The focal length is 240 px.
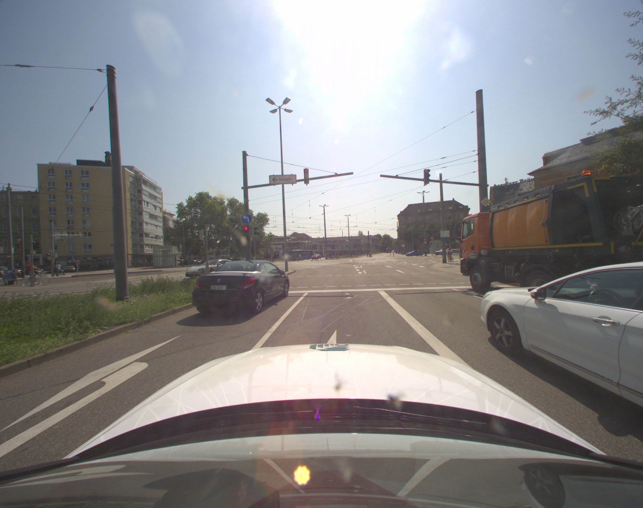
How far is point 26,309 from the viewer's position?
17.0 ft

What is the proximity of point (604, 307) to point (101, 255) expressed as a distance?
73621mm

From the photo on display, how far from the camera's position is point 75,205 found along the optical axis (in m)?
52.6

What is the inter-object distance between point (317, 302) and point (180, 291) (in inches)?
176

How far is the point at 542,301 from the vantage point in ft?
9.71

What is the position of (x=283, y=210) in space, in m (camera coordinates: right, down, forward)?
(-3.70, -3.54, 20.73)

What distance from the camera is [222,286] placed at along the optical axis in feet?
20.2

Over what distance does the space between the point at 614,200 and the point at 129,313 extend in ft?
38.3

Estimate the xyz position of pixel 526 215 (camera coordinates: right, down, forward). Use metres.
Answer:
(5.56, -1.01, 6.66)

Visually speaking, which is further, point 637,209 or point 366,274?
point 366,274

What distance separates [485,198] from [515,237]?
10.8 m

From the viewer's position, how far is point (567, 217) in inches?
226

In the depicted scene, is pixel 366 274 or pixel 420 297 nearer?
pixel 420 297

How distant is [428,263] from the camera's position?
28708 mm

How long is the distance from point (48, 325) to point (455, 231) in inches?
490

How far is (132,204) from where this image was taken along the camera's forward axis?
58304 mm

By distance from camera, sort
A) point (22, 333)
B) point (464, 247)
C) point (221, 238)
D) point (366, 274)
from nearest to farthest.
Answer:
point (22, 333) < point (464, 247) < point (366, 274) < point (221, 238)

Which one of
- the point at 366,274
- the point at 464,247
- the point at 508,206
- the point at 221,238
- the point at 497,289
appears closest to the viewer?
the point at 497,289

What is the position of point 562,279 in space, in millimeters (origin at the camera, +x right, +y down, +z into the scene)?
(2775, 310, 2822)

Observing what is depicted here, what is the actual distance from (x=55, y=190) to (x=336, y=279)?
71.3m

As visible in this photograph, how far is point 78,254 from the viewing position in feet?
173

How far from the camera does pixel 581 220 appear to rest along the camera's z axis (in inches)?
218

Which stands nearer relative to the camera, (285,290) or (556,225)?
(556,225)
